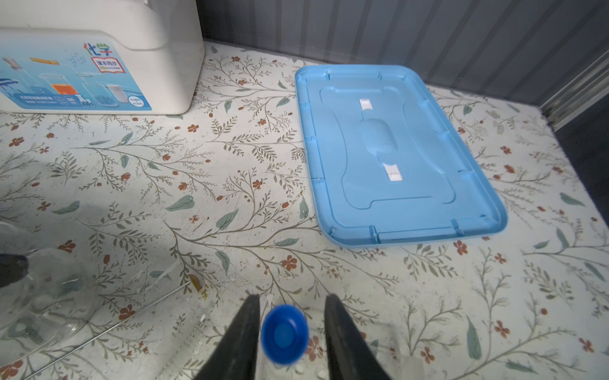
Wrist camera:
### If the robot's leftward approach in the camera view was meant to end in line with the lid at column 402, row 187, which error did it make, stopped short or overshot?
overshot

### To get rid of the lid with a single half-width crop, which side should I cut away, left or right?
right

